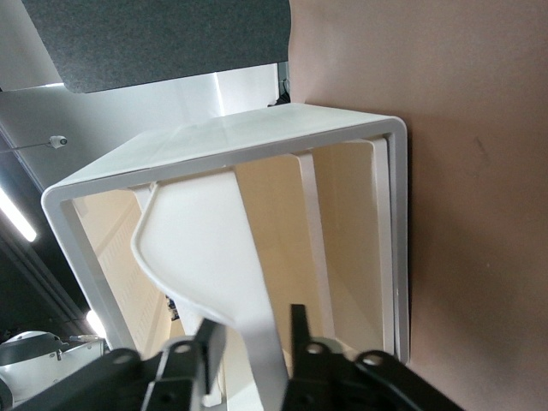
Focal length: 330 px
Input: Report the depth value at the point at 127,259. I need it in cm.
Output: Approx. 35.8 cm.
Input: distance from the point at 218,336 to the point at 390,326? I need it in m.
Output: Approx. 0.267 m.
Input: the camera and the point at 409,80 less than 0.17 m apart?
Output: No.
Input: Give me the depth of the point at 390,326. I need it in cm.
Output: Approx. 35.6 cm.
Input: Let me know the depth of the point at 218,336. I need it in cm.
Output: Approx. 14.5 cm.
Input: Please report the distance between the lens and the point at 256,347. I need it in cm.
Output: Approx. 13.3 cm.
